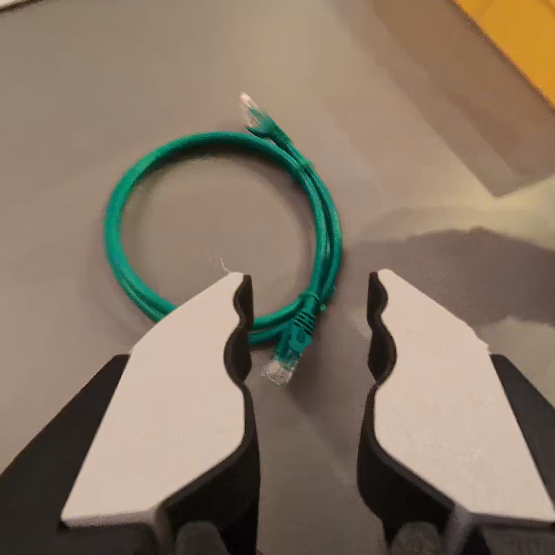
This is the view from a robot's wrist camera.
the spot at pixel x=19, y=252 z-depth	8.4 inches
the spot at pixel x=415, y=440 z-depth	2.7 inches
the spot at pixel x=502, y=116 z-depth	12.9 inches
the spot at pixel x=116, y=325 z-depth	8.0 inches
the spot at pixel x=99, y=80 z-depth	10.7 inches
